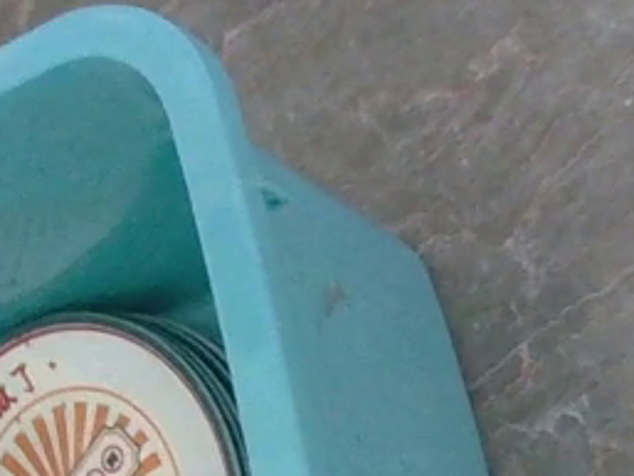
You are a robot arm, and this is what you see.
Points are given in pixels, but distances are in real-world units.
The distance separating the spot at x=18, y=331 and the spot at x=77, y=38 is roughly 21 cm.
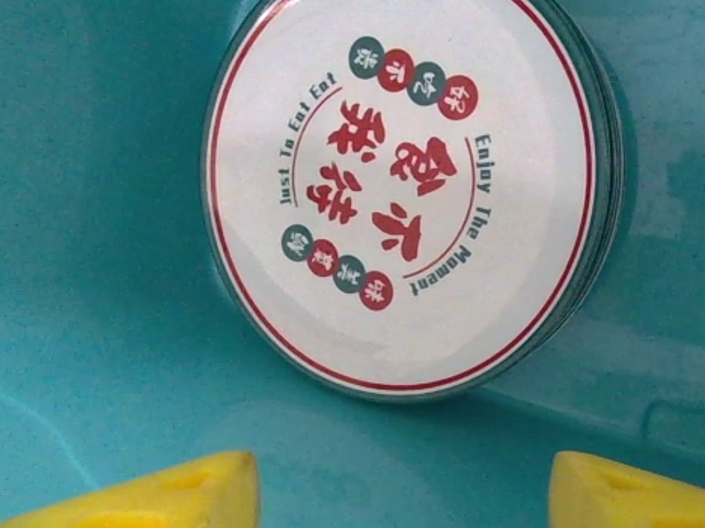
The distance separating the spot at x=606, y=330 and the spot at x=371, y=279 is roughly 10 cm.
